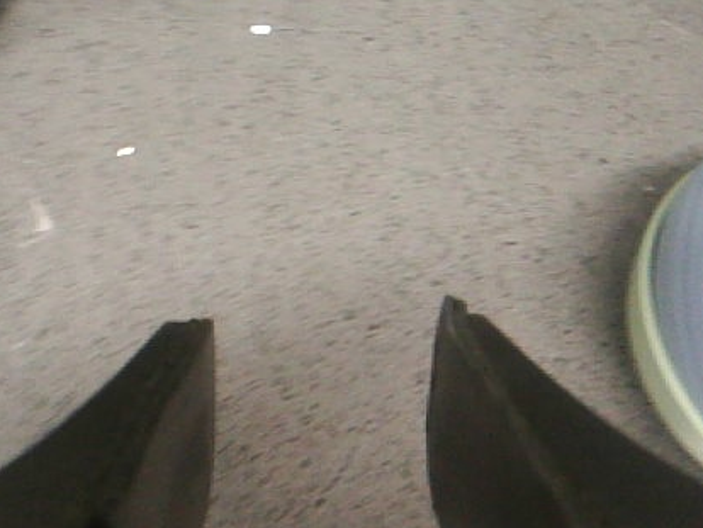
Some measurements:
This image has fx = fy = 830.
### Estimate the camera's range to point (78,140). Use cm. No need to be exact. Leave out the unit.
34

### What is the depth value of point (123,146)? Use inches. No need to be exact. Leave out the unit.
13

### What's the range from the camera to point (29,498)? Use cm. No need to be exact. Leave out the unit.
7

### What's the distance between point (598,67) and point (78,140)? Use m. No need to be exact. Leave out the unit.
0.23

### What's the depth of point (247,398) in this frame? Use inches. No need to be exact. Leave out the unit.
12

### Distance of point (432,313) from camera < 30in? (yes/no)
yes

